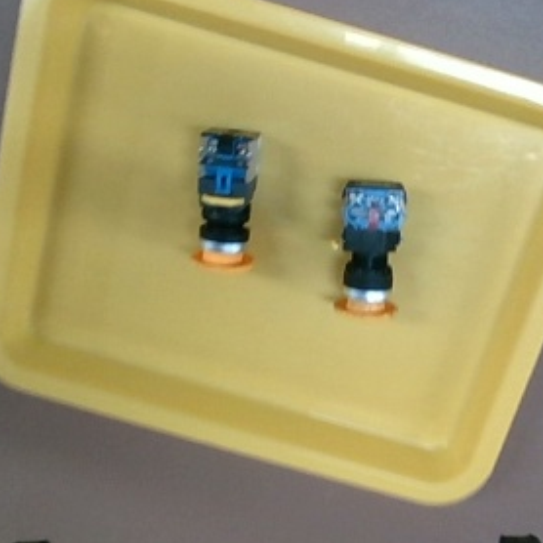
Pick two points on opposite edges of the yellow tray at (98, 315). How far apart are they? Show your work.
True size ~ 26.1 cm
Opposite edges: (212, 444), (334, 21)
Size in the image = sqrt((334 - 212)**2 + (444 - 21)**2) = 440 px
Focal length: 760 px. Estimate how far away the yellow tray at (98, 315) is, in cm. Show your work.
Depth = focal length * true size / size in the image = 760 * 26.1 / 440 = 45.1 cm
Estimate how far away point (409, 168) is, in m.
0.441
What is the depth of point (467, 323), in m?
0.466
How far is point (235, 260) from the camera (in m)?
0.436
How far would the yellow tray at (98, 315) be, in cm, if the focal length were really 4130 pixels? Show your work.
Depth = focal length * true size / size in the image = 4130 * 26.1 / 440 = 245.0 cm
